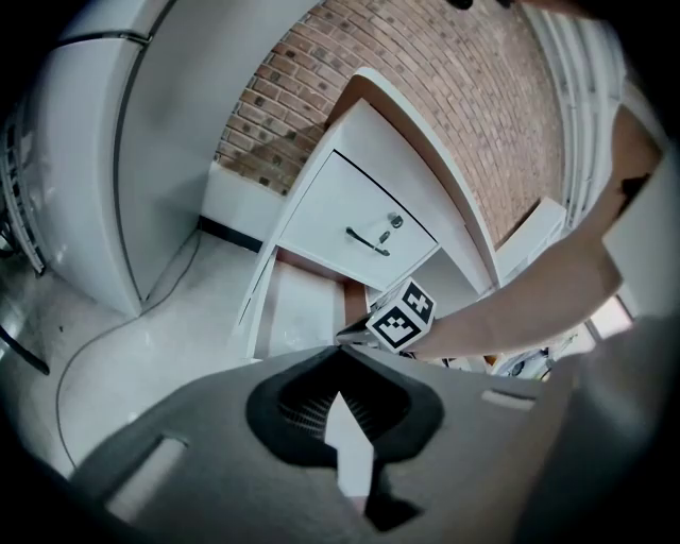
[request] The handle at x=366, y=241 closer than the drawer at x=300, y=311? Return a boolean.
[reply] true
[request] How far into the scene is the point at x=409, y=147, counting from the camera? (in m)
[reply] 0.194 metres
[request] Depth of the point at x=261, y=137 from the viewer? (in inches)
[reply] 20.3 inches
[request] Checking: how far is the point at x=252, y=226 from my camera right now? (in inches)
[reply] 29.3 inches
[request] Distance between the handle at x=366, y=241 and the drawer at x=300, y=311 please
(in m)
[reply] 0.271 metres
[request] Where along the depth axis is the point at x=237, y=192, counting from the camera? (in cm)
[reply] 62.1 centimetres
